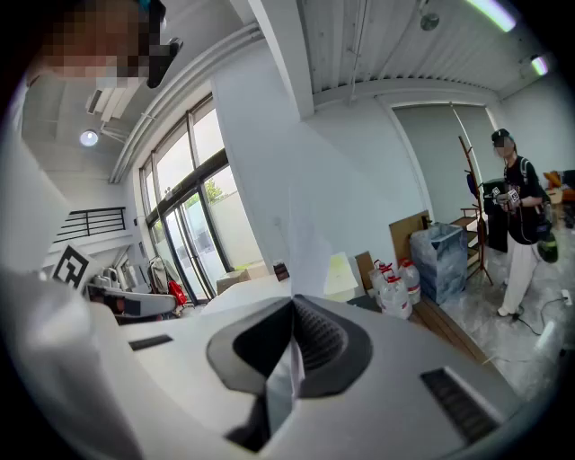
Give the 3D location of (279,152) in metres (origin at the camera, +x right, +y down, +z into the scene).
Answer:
(-0.142, -0.970, 1.632)

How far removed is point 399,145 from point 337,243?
5.022 ft

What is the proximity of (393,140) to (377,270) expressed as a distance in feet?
5.329

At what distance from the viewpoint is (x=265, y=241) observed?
5.933 ft

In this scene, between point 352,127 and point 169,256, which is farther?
point 169,256

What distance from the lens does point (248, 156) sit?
1.729 m

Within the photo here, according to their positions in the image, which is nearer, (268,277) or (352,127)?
(268,277)

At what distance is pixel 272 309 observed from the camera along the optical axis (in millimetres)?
92

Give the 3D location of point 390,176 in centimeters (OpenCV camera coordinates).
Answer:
(122.4, -61.6, 138.8)

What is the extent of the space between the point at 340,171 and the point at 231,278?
2.113m

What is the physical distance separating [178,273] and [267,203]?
2948mm

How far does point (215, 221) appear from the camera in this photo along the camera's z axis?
7.668ft

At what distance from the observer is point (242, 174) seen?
177.8cm

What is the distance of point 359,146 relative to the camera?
142.4cm

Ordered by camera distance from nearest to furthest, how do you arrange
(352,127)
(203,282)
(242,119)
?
1. (352,127)
2. (242,119)
3. (203,282)

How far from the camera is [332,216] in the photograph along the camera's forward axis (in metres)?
1.593

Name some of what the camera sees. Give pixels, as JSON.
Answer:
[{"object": "sheet", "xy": [309, 255]}, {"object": "person", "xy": [516, 234]}]

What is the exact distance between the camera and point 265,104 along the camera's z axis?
5.212 feet
